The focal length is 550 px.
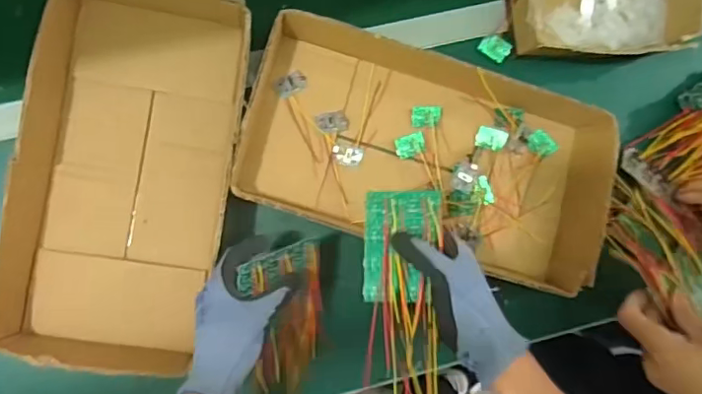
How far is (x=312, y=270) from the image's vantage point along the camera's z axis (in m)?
0.594

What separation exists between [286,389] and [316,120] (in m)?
0.320

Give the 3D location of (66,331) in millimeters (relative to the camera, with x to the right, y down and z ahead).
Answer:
(-344, 162, 664)

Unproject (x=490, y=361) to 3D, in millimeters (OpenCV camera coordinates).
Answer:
(111, 132, 450)

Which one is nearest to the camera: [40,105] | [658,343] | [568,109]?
[658,343]

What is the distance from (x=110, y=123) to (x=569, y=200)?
0.585m

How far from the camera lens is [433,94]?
69.0 cm

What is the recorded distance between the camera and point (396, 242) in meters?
0.483

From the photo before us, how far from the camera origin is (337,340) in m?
0.664

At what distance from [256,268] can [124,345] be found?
304mm

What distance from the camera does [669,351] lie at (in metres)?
0.533

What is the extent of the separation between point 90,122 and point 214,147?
160mm

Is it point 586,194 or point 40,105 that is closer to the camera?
point 40,105

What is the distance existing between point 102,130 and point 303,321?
13.79 inches

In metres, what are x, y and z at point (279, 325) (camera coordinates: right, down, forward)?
(-0.075, 0.135, 0.584)

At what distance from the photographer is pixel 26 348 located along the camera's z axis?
2.031ft

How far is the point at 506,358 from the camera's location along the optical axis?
44.8 centimetres

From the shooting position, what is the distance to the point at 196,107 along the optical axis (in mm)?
657

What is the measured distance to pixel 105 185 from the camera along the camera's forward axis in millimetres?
703

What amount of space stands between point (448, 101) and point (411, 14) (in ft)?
0.417

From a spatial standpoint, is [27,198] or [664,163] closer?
[27,198]

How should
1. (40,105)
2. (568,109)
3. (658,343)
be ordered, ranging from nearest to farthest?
(658,343)
(40,105)
(568,109)
